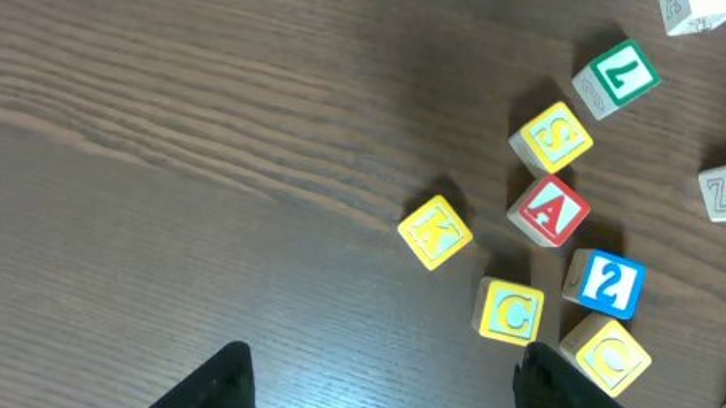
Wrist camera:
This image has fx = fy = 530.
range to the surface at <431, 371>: 304 millimeters
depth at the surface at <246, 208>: 318 millimeters
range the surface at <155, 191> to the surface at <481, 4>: 231 millimeters
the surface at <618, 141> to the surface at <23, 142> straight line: 366 millimeters
